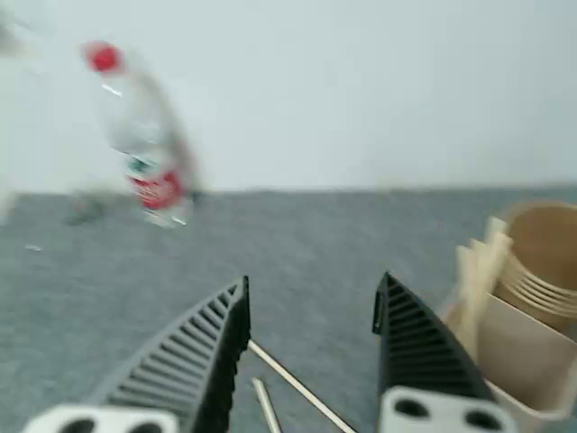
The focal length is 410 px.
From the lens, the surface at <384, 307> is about 0.11 metres away.
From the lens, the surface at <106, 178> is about 0.60 metres away.
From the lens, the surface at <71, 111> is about 0.52 metres away.
